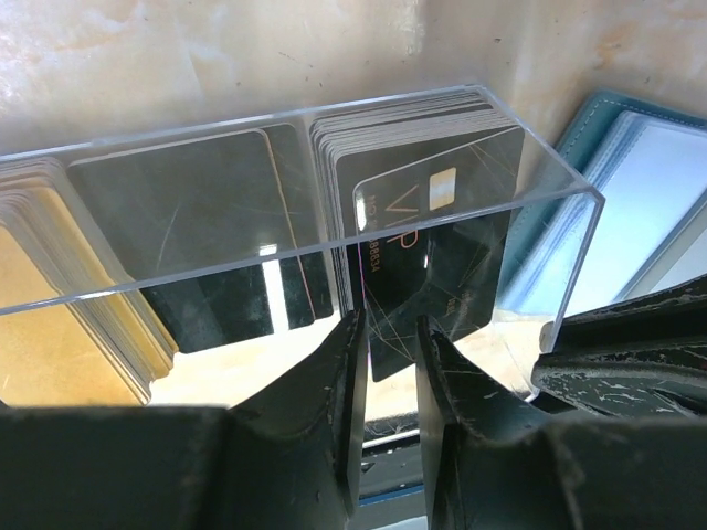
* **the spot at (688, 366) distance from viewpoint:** 0.10 m
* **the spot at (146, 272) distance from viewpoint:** 0.13 m
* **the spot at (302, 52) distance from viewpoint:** 0.13 m
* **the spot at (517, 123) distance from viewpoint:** 0.13 m
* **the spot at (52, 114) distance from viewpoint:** 0.13 m
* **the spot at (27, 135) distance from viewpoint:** 0.13 m
